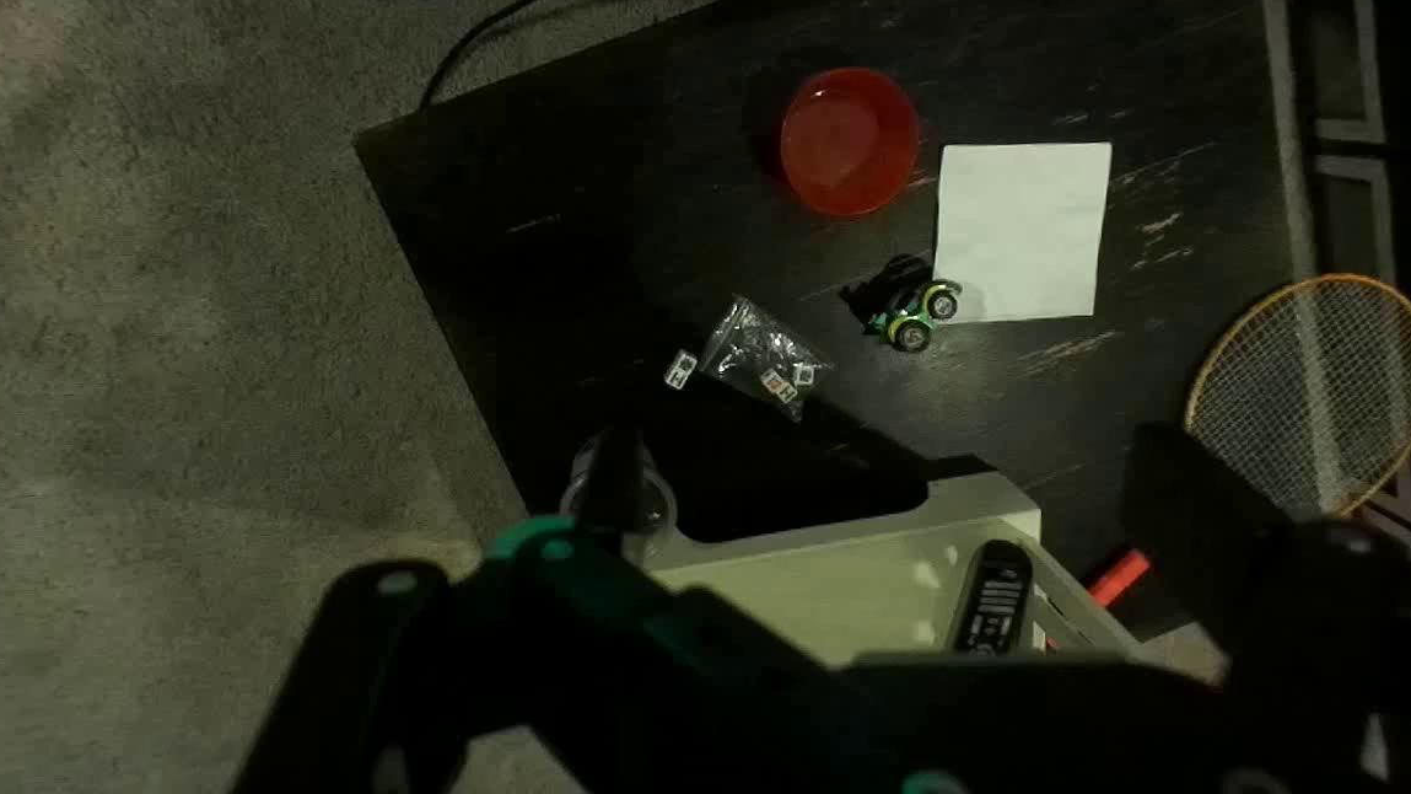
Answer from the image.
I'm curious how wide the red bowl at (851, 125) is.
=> 12 cm
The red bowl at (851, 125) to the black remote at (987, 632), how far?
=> 49 cm
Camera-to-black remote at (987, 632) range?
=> 85 cm
